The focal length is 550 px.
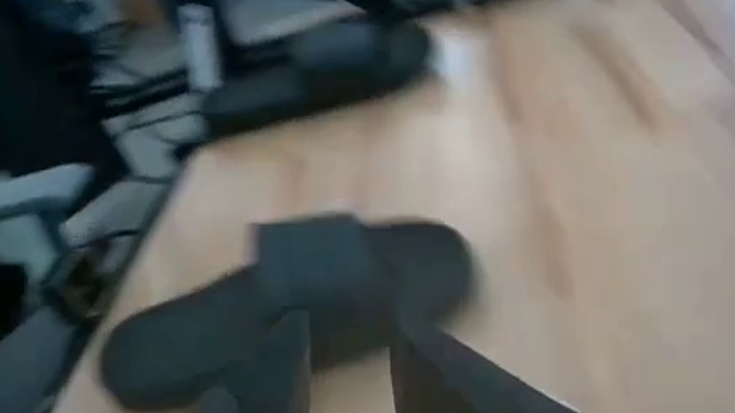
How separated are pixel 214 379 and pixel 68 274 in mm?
174

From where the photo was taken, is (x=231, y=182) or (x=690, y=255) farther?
(x=231, y=182)

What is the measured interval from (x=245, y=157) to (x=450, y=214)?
25.7 centimetres

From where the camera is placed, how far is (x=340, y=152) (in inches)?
20.05

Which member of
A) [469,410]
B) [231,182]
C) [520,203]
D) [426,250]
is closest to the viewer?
[469,410]

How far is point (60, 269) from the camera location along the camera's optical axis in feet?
1.26

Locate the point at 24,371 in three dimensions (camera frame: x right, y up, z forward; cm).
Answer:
(-26.0, -12.5, 38.3)

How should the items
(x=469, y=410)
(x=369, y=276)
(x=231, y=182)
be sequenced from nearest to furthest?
(x=469, y=410) < (x=369, y=276) < (x=231, y=182)

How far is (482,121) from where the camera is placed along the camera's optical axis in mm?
474

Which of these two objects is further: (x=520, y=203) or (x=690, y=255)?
(x=520, y=203)

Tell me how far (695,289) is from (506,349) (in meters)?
0.10

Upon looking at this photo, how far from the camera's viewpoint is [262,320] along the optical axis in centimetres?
31.3

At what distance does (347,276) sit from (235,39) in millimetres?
538

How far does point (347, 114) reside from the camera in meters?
0.56

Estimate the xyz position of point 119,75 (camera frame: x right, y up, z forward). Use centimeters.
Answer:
(-37.8, 20.0, 80.9)

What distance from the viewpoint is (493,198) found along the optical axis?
1.282 ft

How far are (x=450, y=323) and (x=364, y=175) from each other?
182mm

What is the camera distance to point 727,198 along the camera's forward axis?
0.33m

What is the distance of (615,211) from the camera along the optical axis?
1.137 ft

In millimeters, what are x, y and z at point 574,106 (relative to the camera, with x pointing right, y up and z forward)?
(159, 77, 450)

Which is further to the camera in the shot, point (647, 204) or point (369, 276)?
point (647, 204)

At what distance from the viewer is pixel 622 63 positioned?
47.9cm
